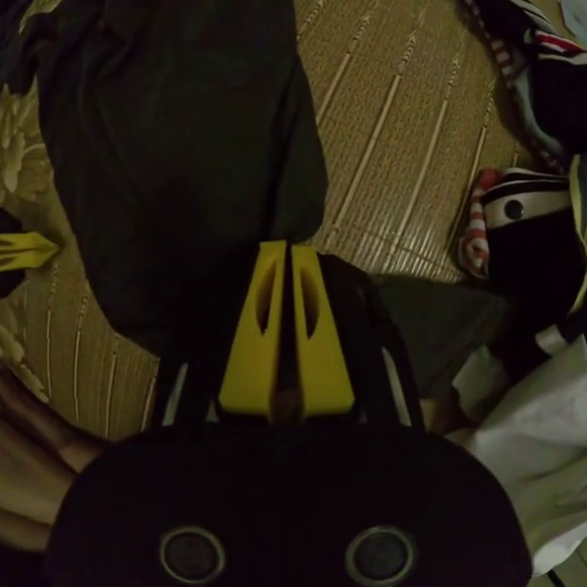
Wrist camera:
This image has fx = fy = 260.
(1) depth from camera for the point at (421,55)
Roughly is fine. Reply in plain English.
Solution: The camera depth at the point at (421,55) is 207 millimeters.
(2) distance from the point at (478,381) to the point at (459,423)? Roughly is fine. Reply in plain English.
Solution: From the point at (478,381) to the point at (459,423) it is 81 millimeters.
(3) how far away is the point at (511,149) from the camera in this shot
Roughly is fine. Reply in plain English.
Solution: In camera coordinates, the point at (511,149) has a depth of 234 millimeters.
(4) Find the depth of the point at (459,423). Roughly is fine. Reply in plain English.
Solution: The point at (459,423) sits 302 millimeters from the camera.
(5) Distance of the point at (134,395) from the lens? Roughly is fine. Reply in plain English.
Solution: The distance between the lens and the point at (134,395) is 308 millimeters.
